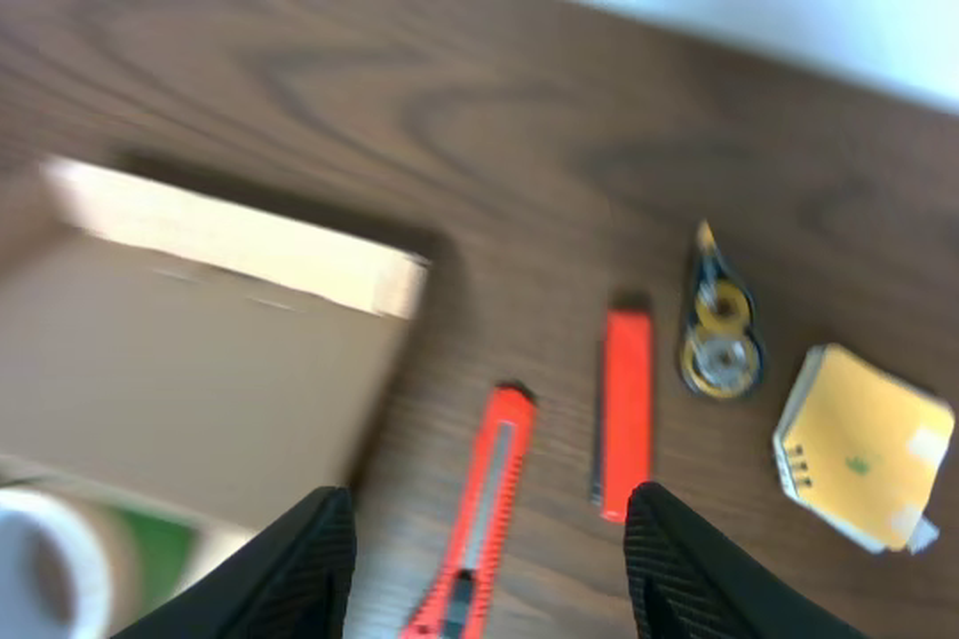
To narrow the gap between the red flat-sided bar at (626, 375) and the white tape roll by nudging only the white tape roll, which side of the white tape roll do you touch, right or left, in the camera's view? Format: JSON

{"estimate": "left"}

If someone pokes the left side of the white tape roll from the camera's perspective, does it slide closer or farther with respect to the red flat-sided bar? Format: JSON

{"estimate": "closer"}

